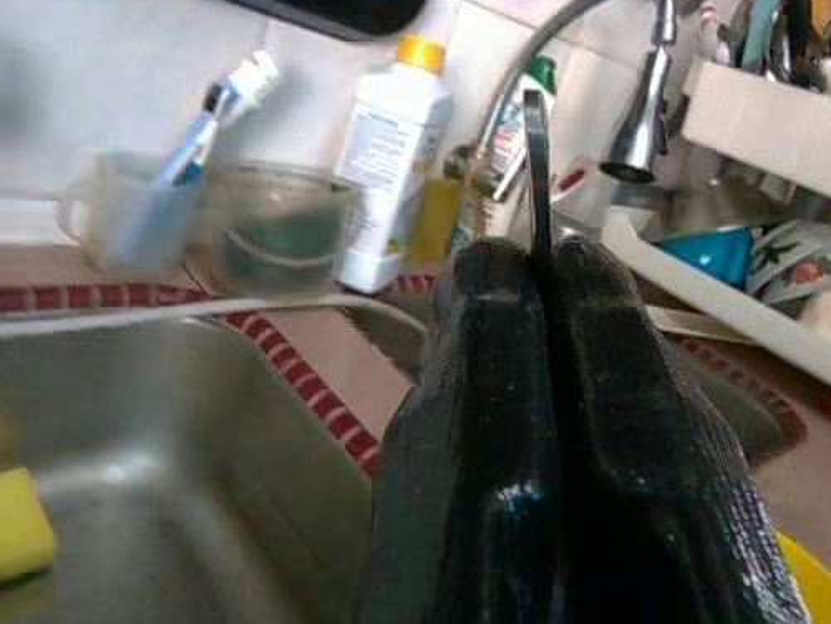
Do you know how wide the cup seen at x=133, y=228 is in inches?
3.7 inches
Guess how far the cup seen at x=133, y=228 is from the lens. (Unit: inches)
18.8 inches
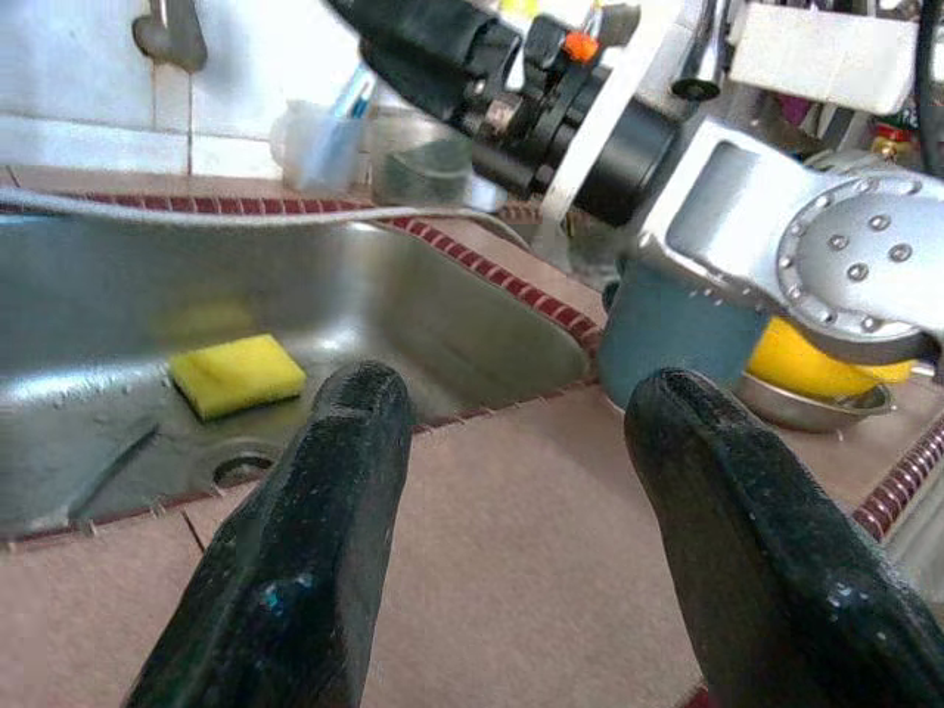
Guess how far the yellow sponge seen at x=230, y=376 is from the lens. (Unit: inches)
20.2 inches
